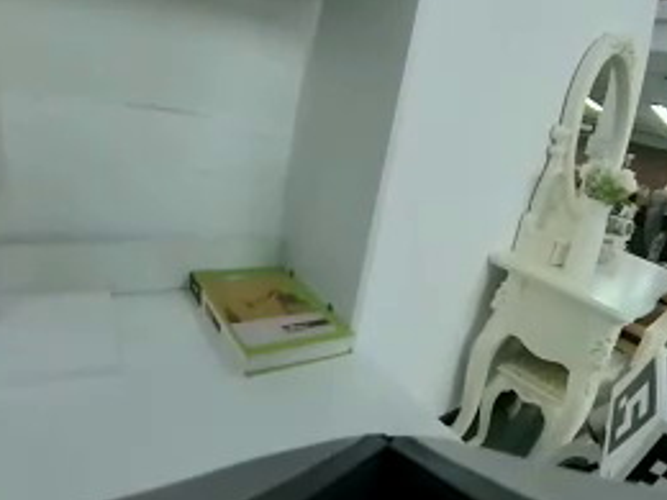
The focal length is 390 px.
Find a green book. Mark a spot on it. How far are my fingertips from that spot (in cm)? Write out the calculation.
Where the fingertips would meet: pixel (410, 422), depth ≈ 11.0 cm
Green book: pixel (265, 316), depth ≈ 50.7 cm
Ahead = object depth - fingertip depth = 50.7 - 11.0 = 39.7 cm
Right of the fingertips ≈ -16.7 cm
Down from the fingertips ≈ 4.4 cm
Straight-line distance = √(ahead² + right² + down²) = √(39.7² + (-16.7)² + 4.4²) = 43.3 cm
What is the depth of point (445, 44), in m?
0.77
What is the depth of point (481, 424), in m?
1.33
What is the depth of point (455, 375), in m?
1.31
